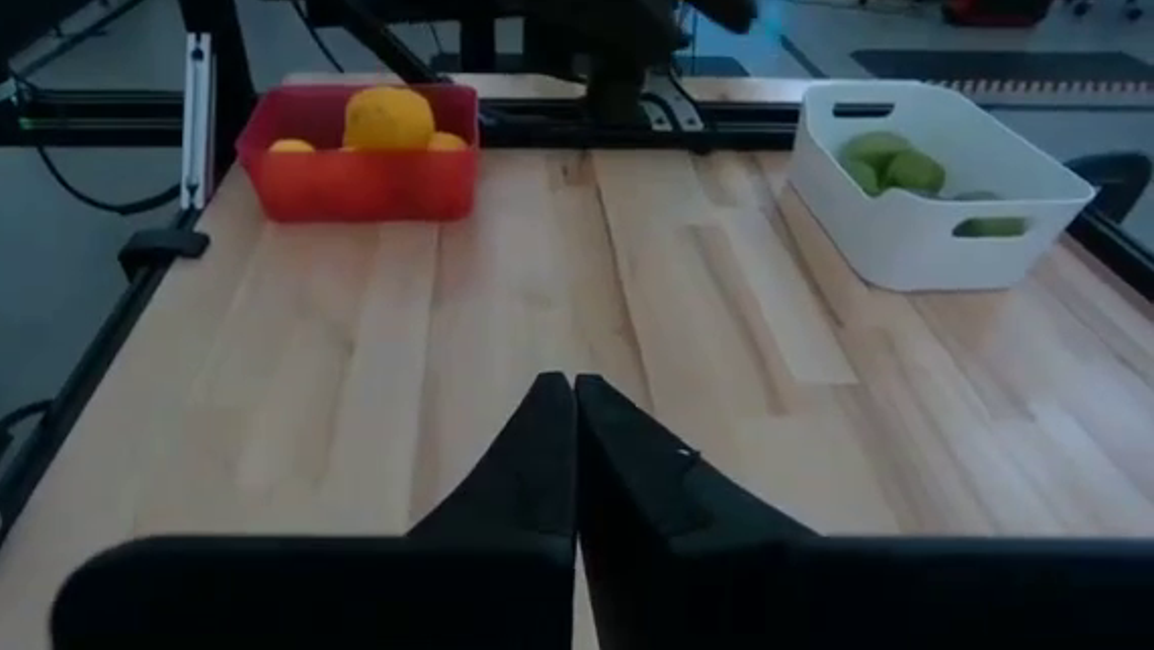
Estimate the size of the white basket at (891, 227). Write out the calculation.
Physical span ≈ 21.0 cm
Edges: (801, 110), (1030, 268)
Span in pixels = √((1030 - 801)² + (268 - 110)²) = 278 px
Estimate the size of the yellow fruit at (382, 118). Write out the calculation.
Physical span ≈ 6.4 cm
Edges: (347, 118), (432, 118)
Span in pixels = 432 - 347 = 85 px
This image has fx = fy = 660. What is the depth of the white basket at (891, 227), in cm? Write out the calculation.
Depth = focal length · physical span / span in pixels = 660 · 21.0 / 278 = 49.9 cm
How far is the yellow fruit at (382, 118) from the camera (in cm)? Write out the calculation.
Depth = focal length · physical span / span in pixels = 660 · 6.4 / 85 = 49.7 cm
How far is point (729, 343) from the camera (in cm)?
43.5
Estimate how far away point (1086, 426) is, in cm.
38.7
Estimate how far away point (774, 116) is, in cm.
66.5
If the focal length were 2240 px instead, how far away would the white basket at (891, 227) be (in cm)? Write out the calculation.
Depth = focal length · physical span / span in pixels = 2240 · 21.0 / 278 = 169.2 cm
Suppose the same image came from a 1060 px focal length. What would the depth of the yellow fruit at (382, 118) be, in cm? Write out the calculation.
Depth = focal length · physical span / span in pixels = 1060 · 6.4 / 85 = 79.8 cm
